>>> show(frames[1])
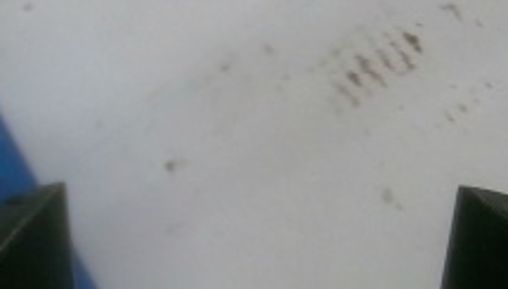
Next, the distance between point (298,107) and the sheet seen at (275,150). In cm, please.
3.2 centimetres.
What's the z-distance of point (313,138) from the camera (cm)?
34.5 centimetres.
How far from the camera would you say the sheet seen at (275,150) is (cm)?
34.4 centimetres.
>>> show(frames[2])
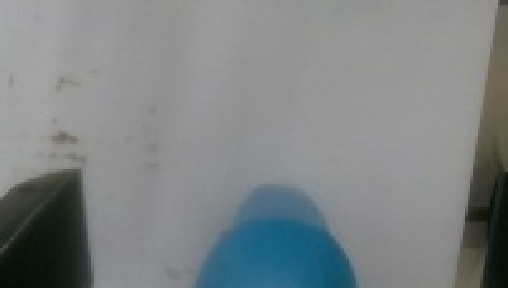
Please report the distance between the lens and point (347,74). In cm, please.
31.8 centimetres.
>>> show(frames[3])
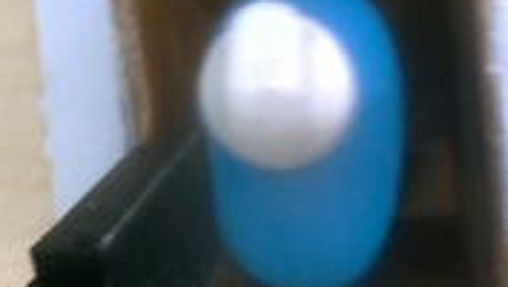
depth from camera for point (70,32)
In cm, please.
36.4 centimetres.
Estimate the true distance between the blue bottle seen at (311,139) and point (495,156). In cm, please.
5.0 centimetres.
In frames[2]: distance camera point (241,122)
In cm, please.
31.9 centimetres.
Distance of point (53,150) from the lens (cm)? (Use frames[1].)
34.7 centimetres.
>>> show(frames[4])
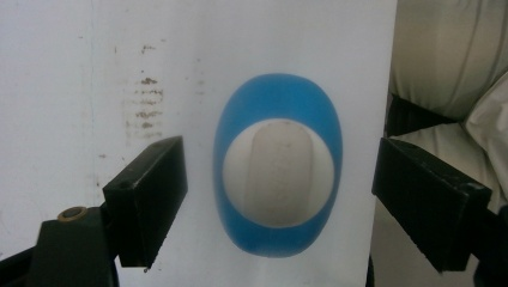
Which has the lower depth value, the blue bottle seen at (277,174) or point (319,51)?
The blue bottle seen at (277,174).
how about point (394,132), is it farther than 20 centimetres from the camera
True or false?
True.
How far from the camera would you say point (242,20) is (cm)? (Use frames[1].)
35.9 centimetres.
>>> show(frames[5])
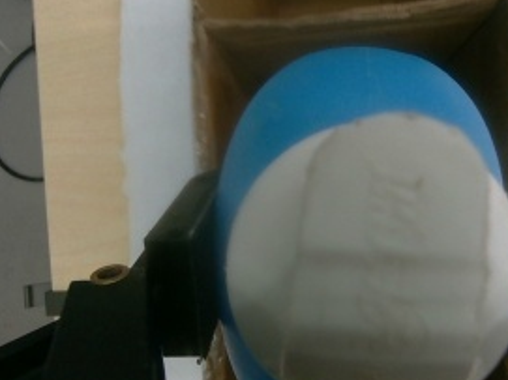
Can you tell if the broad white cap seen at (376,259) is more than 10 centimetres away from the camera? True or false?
False.
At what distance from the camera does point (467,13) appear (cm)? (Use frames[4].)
33.9 centimetres.
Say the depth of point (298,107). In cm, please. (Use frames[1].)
34.9 centimetres.
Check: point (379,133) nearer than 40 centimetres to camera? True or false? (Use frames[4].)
True.
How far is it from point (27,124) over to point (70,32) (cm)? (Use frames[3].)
6.0 centimetres.
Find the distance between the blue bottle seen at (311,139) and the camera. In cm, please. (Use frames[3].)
13.0 centimetres.
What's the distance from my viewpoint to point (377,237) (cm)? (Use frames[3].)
16.2 centimetres.
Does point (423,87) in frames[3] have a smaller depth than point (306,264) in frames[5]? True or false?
False.
